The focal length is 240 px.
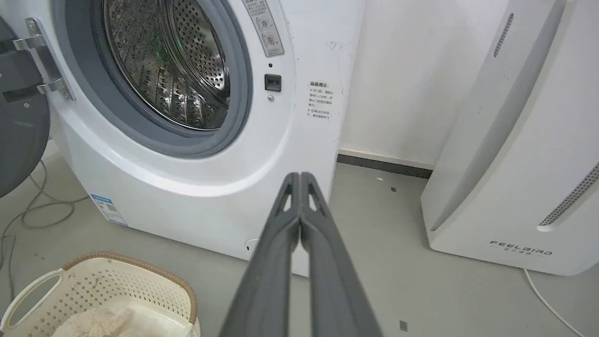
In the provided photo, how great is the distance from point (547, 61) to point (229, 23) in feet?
1.570

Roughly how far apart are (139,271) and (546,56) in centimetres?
80.9

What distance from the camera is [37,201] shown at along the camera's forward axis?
30.21 inches

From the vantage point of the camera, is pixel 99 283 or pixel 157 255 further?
pixel 157 255

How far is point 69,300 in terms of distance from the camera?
1.496ft

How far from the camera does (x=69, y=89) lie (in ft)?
1.399

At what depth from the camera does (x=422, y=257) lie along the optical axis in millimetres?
679

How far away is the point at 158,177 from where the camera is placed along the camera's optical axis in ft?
1.677

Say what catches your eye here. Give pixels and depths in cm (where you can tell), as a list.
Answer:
- basket (105, 291): 51.5 cm
- shaggy cream plush toy (95, 327): 48.7 cm
- white cord (546, 303)

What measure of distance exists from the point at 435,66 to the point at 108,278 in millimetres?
987

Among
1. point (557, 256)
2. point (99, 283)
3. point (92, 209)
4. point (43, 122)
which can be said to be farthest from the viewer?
point (92, 209)

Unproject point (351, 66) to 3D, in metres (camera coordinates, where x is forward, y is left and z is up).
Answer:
(0.282, -0.061, 0.120)

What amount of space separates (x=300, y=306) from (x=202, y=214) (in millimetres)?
304

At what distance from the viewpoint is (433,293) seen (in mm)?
602

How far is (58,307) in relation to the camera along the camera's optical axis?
0.436 meters

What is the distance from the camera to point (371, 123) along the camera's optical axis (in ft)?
2.837

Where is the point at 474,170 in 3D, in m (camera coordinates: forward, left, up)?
(0.533, -0.386, -0.004)

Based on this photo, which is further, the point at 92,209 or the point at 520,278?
the point at 92,209
